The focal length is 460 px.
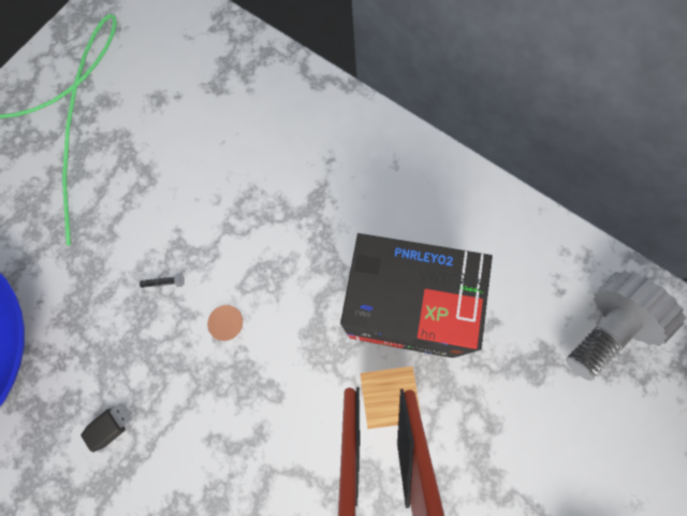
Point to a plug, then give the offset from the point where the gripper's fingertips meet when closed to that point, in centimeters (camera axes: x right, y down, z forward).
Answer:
[106,428], offset (-17.0, 6.5, 16.6)

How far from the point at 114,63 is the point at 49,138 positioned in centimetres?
8.3

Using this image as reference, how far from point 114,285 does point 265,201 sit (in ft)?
0.424

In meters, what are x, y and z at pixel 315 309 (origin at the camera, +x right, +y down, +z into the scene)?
(-0.020, 0.037, 0.333)

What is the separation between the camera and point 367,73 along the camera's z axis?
3.308ft

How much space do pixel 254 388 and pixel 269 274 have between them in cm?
8.1

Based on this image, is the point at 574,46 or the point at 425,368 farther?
the point at 574,46

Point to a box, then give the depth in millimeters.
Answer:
[417,296], 238 millimeters

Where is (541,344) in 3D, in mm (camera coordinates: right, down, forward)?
(135, 59, 316)

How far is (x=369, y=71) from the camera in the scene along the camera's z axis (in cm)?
99.6

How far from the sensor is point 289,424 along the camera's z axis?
1.029 feet

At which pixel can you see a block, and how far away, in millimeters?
[385,395], 283 millimeters

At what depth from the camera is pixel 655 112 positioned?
0.623 meters

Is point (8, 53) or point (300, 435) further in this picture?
point (8, 53)

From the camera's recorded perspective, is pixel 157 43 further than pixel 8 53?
No

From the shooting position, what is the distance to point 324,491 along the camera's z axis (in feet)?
0.989

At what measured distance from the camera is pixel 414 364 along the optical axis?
12.51 inches

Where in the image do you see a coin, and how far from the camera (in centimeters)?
(224, 323), 33.2 centimeters

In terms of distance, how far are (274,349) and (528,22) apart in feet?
1.899

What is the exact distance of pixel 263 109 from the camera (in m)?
0.378

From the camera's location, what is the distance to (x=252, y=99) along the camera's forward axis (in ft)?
1.249

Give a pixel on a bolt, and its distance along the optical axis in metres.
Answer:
(626, 320), 0.283 metres
